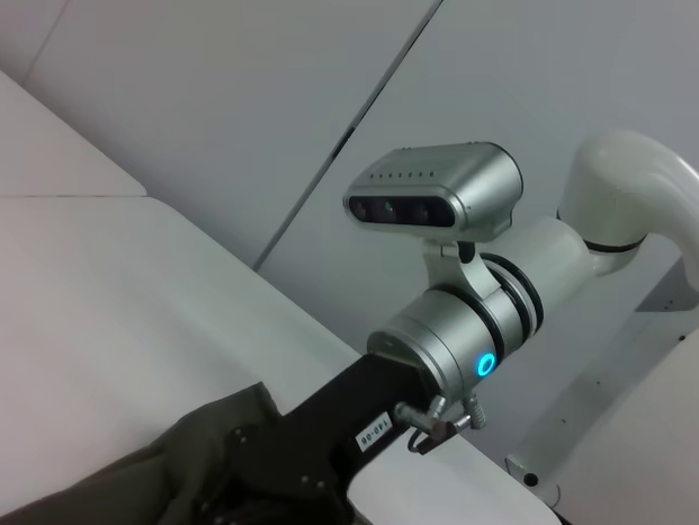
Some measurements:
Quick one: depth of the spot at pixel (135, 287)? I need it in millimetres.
Approximately 588mm
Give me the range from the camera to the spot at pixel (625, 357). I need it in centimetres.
Approximately 202.4cm
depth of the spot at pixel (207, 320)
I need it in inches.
Approximately 24.5in
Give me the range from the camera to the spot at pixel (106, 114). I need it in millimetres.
Approximately 883mm
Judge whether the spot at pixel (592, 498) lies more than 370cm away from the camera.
No
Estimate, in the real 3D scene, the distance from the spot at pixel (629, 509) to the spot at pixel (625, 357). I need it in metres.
Approximately 0.500m
